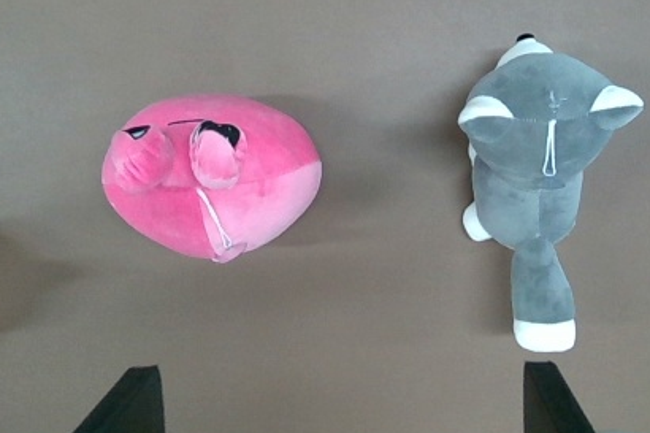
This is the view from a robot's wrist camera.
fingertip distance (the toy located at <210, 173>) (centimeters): 31
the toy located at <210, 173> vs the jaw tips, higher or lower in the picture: higher
